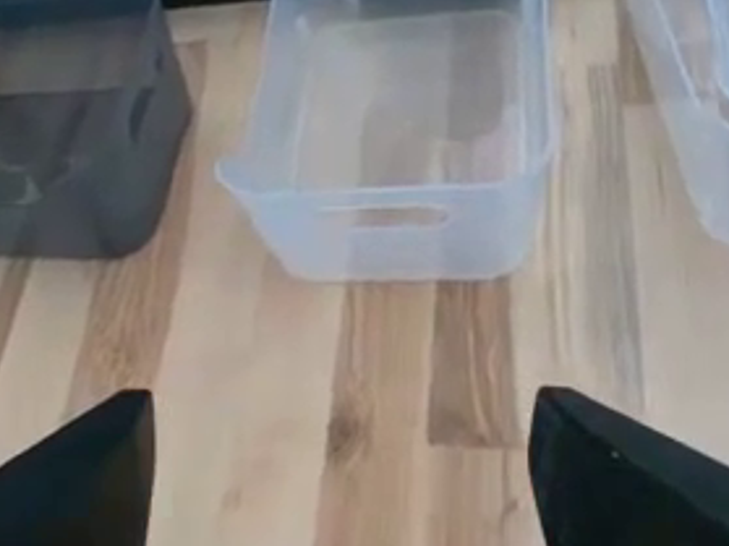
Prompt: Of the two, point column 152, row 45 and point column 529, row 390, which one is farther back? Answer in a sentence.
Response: Of point column 152, row 45 and point column 529, row 390, the one sitting further away is point column 152, row 45.

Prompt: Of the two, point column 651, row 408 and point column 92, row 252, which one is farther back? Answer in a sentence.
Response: Of point column 651, row 408 and point column 92, row 252, the one sitting further away is point column 92, row 252.

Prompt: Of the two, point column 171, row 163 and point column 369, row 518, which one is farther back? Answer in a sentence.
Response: Of point column 171, row 163 and point column 369, row 518, the one sitting further away is point column 171, row 163.

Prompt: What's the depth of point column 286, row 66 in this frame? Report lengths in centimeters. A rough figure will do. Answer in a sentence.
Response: Relative to the camera, point column 286, row 66 sits at a depth of 49 cm.

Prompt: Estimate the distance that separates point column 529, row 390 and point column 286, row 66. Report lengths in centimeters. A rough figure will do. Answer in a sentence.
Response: Point column 529, row 390 and point column 286, row 66 sit about 23 cm from each other.

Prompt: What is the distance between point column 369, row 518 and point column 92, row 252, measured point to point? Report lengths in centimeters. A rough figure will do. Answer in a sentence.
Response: The Euclidean distance from point column 369, row 518 to point column 92, row 252 measures 21 cm.

